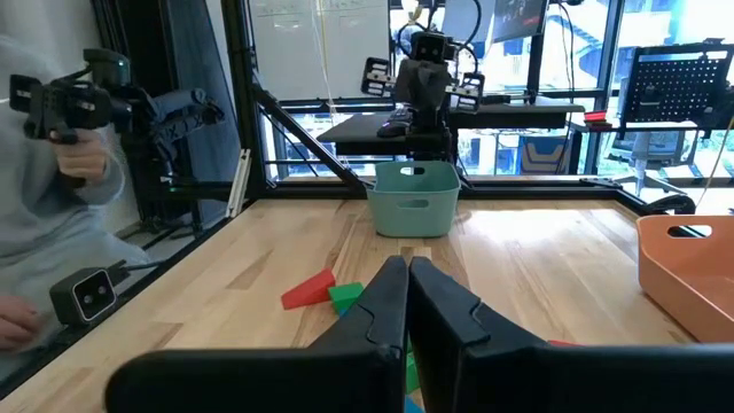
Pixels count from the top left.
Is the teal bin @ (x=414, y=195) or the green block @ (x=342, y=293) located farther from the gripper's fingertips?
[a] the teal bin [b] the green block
a
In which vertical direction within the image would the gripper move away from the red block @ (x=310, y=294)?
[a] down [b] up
b
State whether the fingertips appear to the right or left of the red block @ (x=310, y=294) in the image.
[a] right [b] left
a
